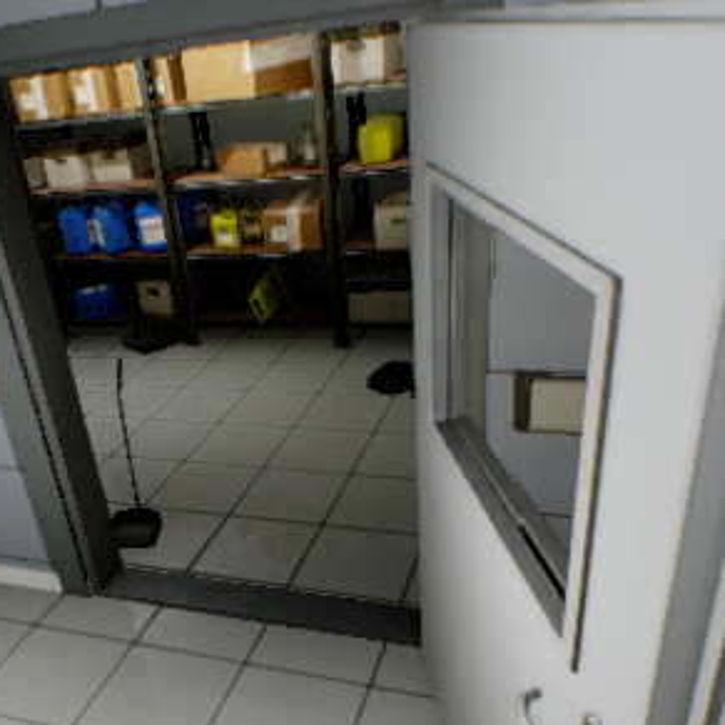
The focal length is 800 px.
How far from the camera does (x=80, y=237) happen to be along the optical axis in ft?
20.5

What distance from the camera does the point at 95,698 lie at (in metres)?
2.74

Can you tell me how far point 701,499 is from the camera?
99cm

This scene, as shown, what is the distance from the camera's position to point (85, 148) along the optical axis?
617cm

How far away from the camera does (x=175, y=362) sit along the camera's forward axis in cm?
601

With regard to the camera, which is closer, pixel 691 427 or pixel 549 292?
pixel 691 427

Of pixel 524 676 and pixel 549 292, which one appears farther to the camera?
pixel 549 292

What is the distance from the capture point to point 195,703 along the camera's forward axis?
2.71 m

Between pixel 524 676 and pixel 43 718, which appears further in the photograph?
pixel 43 718

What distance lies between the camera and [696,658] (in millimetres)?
1086

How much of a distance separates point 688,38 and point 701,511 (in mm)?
505

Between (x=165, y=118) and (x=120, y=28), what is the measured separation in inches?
169

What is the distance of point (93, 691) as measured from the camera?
278 cm

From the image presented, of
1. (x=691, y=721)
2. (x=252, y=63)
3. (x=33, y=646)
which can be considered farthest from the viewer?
(x=252, y=63)

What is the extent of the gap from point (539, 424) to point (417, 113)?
940 millimetres

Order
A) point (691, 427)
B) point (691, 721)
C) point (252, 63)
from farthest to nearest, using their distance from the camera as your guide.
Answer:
point (252, 63), point (691, 721), point (691, 427)

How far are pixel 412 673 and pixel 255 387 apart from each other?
2.93 meters

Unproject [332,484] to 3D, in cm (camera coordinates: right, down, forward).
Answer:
(-17, 66, 416)

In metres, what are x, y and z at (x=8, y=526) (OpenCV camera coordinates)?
(-1.60, 0.74, 3.33)

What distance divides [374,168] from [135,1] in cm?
322

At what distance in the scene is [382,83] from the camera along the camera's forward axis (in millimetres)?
5277

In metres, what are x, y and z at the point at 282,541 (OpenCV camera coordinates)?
(-0.39, 0.86, 3.69)

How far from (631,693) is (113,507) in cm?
340
